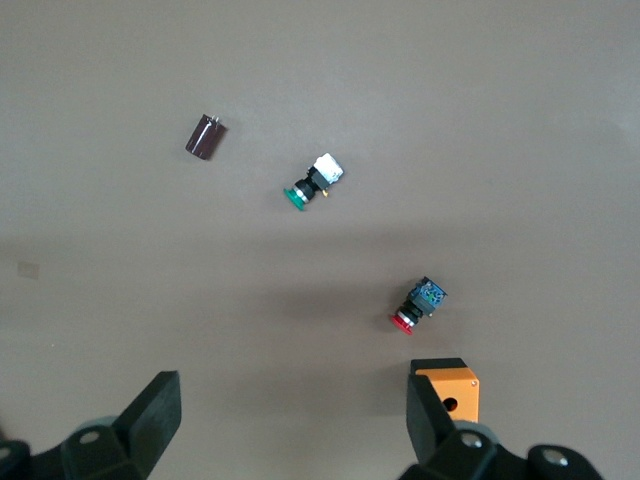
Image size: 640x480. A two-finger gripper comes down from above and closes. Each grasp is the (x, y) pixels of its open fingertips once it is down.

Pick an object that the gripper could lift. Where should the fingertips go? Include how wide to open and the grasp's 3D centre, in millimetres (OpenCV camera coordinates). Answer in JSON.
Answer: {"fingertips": [[191, 128], [224, 147]], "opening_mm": 50, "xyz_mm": [-151, -136, 509]}

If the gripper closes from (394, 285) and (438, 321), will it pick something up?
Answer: Yes

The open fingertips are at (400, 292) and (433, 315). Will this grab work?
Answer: Yes

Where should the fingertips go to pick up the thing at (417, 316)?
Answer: [[400, 289], [437, 313]]

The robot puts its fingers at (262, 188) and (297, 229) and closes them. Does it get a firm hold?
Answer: No

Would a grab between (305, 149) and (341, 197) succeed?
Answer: Yes

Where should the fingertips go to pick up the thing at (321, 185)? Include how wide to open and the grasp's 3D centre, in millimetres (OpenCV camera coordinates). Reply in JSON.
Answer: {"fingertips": [[300, 166], [330, 199]], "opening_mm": 59, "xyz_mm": [-10, -78, 519]}

